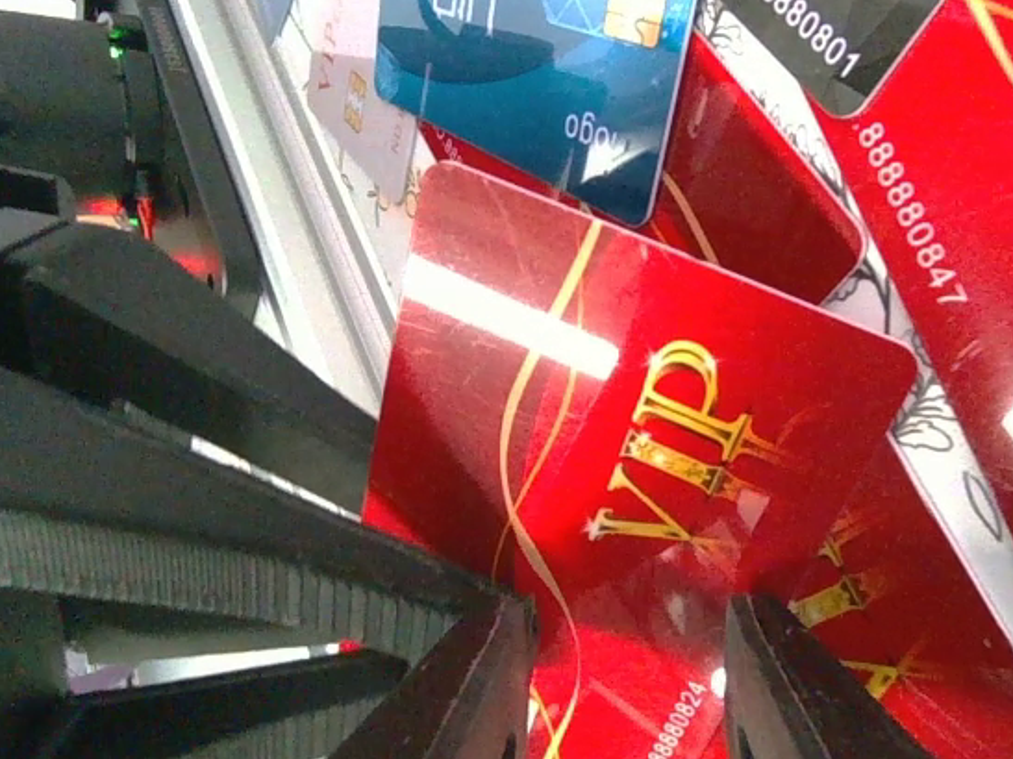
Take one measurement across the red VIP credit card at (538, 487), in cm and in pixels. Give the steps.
Actual size: about 5.2 cm
Endpoints: (381, 423), (789, 590)
Apparent size = sqrt((789 - 381)^2 + (590 - 423)^2) = 441 px
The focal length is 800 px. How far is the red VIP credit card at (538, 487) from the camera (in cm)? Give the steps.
Depth = focal length * actual size / apparent size = 800 * 5.2 / 441 = 9.4 cm
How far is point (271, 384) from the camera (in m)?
0.106
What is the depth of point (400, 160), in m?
0.155
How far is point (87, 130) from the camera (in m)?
0.241
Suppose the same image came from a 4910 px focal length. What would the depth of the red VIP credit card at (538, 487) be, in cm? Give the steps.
Depth = focal length * actual size / apparent size = 4910 * 5.2 / 441 = 57.9 cm
